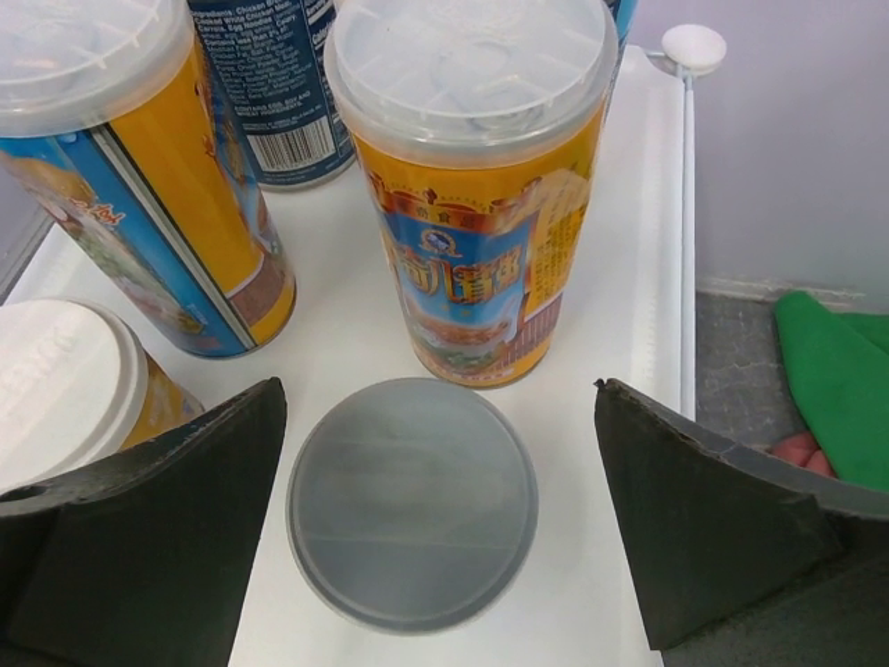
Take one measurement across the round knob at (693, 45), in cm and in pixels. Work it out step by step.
True span ≈ 3.5 cm
Opposite edges: (670, 30), (720, 63)
Span in pixels = sqrt((720 - 670)^2 + (63 - 30)^2) = 60 px
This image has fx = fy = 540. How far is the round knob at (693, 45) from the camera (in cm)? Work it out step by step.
Distance = focal length * true span / span in pixels = 540 * 3.5 / 60 = 31.5 cm
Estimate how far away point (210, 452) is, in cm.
10.5
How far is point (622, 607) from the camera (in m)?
0.19
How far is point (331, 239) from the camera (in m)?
0.27
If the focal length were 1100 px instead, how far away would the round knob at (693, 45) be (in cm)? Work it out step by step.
Distance = focal length * true span / span in pixels = 1100 * 3.5 / 60 = 64.2 cm
